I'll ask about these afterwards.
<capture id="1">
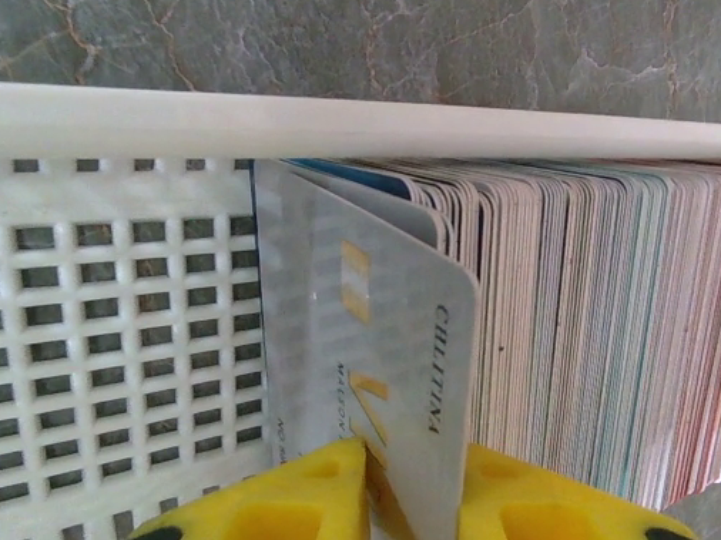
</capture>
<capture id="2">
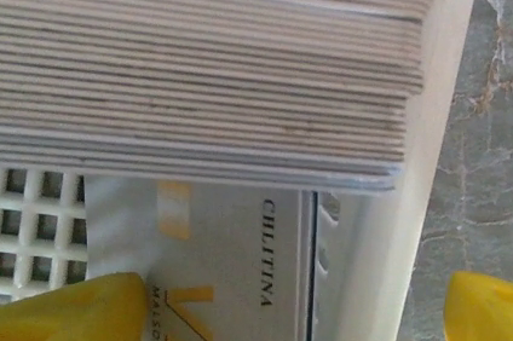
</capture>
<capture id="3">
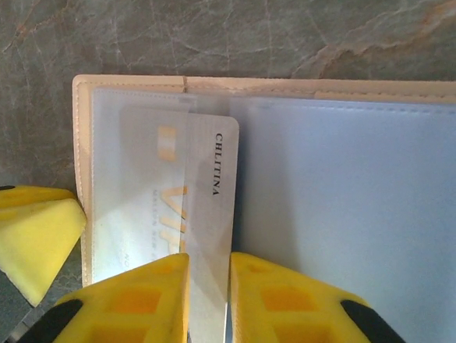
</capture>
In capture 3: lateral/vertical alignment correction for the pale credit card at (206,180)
Adjust 0.0 inches to the left and 0.9 inches up.

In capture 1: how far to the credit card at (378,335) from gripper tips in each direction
I'd say 0.2 inches to the left, 1.1 inches up and 0.0 inches back.

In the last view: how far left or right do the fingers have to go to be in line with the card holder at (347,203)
1.4 inches to the right, approximately.

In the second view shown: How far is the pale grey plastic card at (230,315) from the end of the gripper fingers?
0.6 inches in a straight line.

